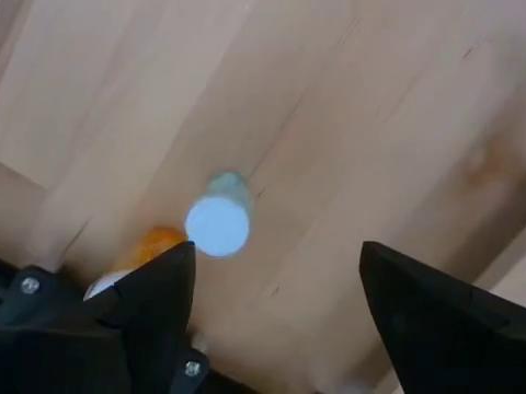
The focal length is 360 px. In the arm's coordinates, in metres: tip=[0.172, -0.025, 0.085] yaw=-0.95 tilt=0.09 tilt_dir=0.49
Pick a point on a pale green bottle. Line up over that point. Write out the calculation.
Pale green bottle: pixel (218, 219)
Spot straight below the gripper: (260, 189)
Gap right in the picture: about -0.020 m
Gap up in the picture: about 0.001 m
Picture right, in the arm's axes = (cos(yaw), sin(yaw)) = (cos(-0.95), sin(-0.95)) = (0.582, -0.813)
Picture up, in the arm's axes = (-sin(yaw), cos(yaw)) = (0.813, 0.582)
Move = gap right * picture right + gap up * picture up = -0.020 * (0.582, -0.813) + 0.001 * (0.813, 0.582) = (-0.011, 0.017) m
Goal = tip + move = (0.172, -0.025) + (-0.011, 0.017) = (0.161, -0.008) m
Length of the move = sqrt((-0.011)^2 + 0.017^2) = 0.02025 m
Lined up already (within 0.02 m)? 0.02025 >= 0.02, so no
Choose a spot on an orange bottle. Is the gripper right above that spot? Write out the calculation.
Orange bottle: pixel (153, 243)
Spot straight below the gripper: (260, 189)
Gap right in the picture: about -0.061 m
Gap up in the picture: about -0.027 m
Picture right, in the arm's axes = (cos(yaw), sin(yaw)) = (cos(-0.95), sin(-0.95)) = (0.582, -0.813)
Picture up, in the arm's axes = (-sin(yaw), cos(yaw)) = (0.813, 0.582)
Move = gap right * picture right + gap up * picture up = -0.061 * (0.582, -0.813) + (-0.027) * (0.813, 0.582) = (-0.057, 0.034) m
Goal = tip + move = (0.172, -0.025) + (-0.057, 0.034) = (0.115, 0.009) m
Length of the move = sqrt((-0.057)^2 + 0.034^2) = 0.066 m
Lined up (within 0.02 m)? 0.066 >= 0.02, so no
